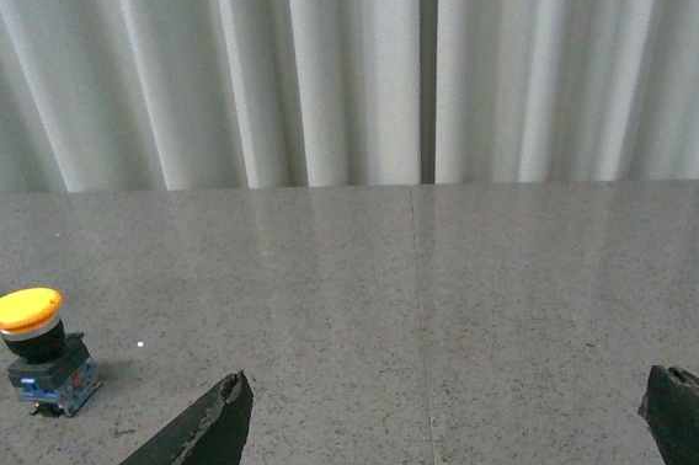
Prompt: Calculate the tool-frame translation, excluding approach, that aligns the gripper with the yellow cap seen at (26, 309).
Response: Move 21.5 cm left and 8.3 cm down.

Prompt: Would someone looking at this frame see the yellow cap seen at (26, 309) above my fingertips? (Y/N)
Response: Y.

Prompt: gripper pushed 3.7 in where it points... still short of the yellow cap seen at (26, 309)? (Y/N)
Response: Y

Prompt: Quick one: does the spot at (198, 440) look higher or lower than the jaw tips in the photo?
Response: The spot at (198, 440) is lower in the photo.

